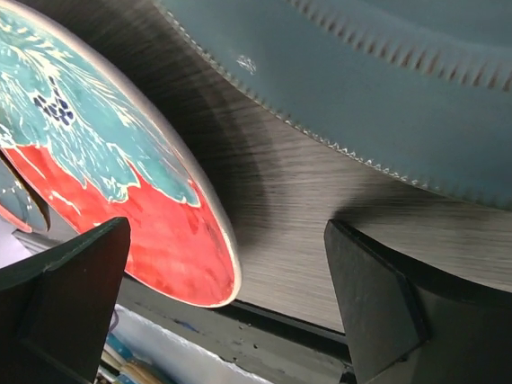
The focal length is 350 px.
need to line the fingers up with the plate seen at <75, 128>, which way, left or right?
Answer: left
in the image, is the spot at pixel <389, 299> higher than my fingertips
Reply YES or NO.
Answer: NO.
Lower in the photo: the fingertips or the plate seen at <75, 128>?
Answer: The fingertips.
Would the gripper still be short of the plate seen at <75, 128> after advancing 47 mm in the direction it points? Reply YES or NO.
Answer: YES.
